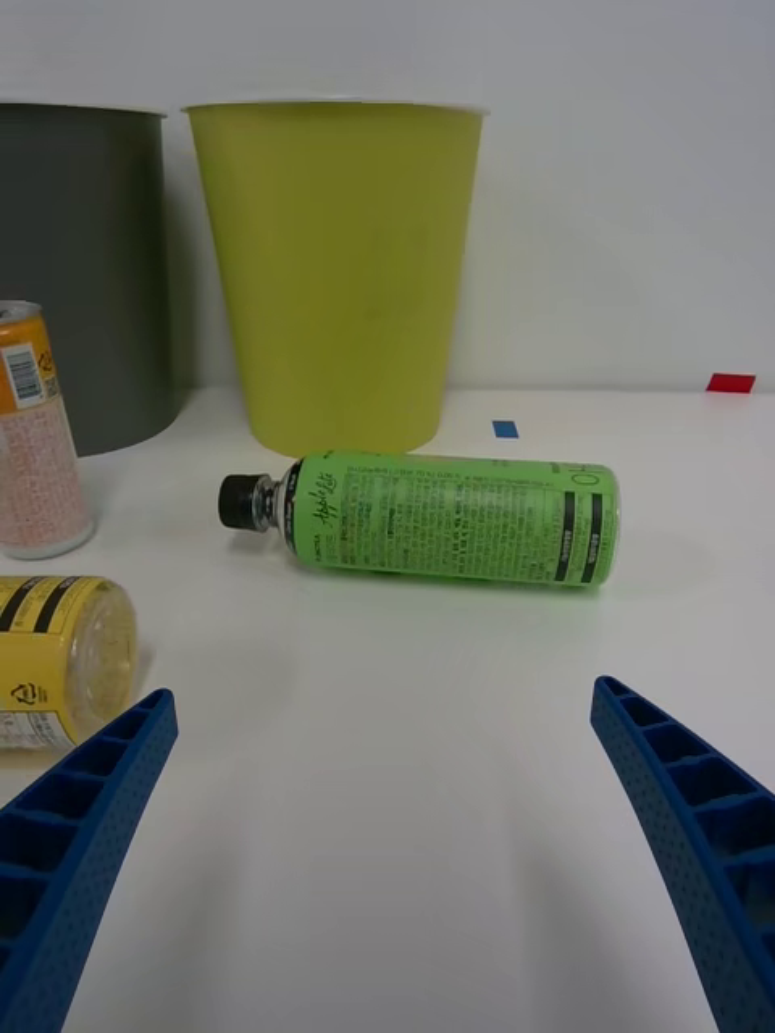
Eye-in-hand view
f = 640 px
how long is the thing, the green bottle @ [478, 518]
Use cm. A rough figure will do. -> roughly 20 cm
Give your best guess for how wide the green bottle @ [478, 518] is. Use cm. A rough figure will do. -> roughly 6 cm
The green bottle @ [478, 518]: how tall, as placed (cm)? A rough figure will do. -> roughly 6 cm
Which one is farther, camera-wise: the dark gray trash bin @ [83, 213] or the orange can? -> the dark gray trash bin
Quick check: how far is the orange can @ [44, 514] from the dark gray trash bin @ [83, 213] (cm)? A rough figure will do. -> roughly 20 cm
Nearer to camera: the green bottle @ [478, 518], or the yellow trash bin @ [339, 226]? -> the green bottle
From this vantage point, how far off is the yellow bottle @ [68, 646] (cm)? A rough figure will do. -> roughly 21 cm
